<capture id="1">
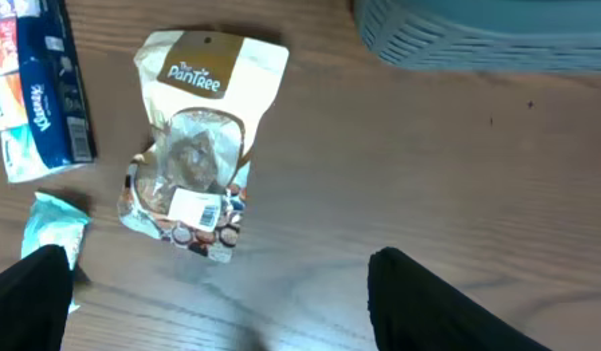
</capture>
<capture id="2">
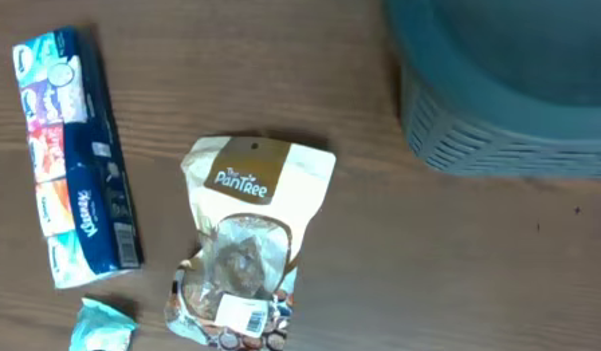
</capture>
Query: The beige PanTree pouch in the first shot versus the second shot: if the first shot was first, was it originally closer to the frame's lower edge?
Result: No
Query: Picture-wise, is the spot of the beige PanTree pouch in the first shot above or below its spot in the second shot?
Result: Above
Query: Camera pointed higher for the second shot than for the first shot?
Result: Yes
